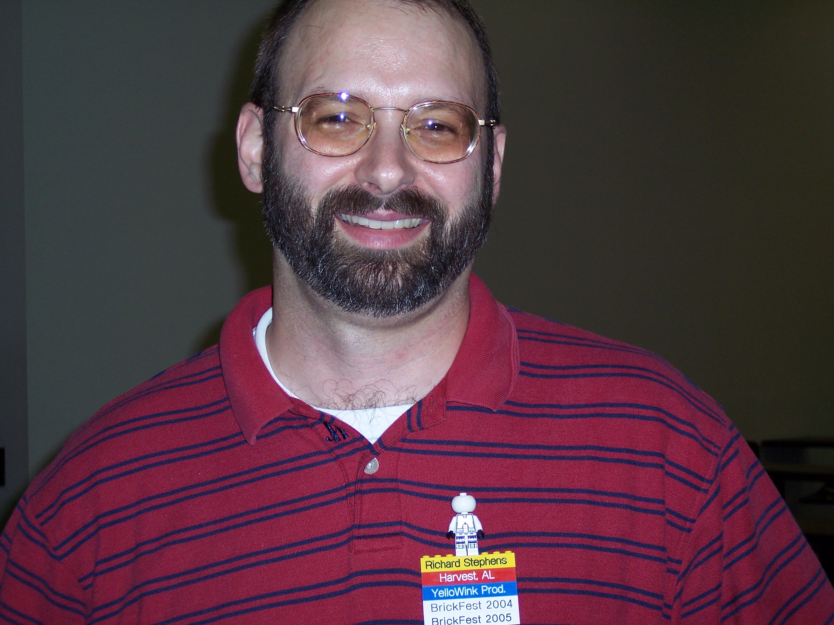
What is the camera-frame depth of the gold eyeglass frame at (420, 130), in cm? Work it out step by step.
Edges: (269, 106), (496, 122)
Real span parallel to the image plane ≈ 16.2 cm
Span in pixels = √((496 - 269)² + (122 - 106)²) = 228 px
Focal length ≈ 1880 px
Distance from the camera = focal length · real span / span in pixels = 1880 · 16.2 / 228 = 133.6 cm
